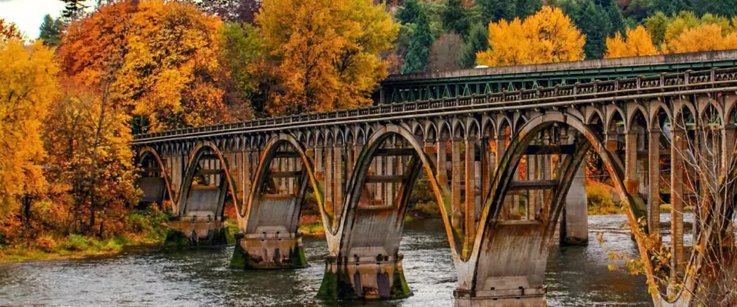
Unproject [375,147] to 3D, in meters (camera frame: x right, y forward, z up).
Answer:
(0.36, 66.09, 0.30)

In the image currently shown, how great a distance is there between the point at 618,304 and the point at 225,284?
23.7m

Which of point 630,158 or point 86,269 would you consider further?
point 86,269

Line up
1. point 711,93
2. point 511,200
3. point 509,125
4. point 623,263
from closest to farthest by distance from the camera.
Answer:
point 711,93
point 509,125
point 511,200
point 623,263

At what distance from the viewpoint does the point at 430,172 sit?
56.9m

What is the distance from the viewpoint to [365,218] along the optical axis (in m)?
65.5

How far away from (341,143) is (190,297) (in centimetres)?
1085

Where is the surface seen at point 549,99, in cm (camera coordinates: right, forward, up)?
(647, 4771, 192)

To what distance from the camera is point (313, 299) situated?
64.7 metres

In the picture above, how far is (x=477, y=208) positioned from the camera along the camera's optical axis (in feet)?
175

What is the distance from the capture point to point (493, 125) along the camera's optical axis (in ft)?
172

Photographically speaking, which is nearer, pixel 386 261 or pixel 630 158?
pixel 630 158

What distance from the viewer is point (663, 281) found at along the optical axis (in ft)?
126

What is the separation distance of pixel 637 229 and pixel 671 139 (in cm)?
291

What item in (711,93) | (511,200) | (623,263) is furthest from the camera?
(623,263)

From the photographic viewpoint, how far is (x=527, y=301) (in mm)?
51482

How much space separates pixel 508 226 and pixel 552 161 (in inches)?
1022

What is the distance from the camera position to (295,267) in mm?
80465

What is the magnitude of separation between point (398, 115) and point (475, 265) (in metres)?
11.8

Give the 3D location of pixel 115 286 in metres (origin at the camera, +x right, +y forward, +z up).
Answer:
(-13.23, 71.59, -6.98)

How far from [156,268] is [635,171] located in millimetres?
44133

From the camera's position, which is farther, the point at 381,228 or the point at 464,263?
the point at 381,228

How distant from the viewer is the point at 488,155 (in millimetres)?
54011
